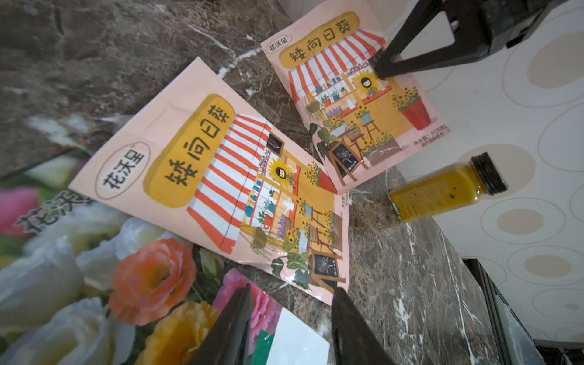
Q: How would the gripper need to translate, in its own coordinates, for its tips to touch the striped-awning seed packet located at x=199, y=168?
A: 5.4 cm left, 4.0 cm up, 5.1 cm forward.
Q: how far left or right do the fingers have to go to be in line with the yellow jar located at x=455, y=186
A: 18.0 cm right.
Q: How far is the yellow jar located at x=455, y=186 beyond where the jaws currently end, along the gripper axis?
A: 13.3 cm.
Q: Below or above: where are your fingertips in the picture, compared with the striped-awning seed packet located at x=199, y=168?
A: Below.
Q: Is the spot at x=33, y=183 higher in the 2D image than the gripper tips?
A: Yes.
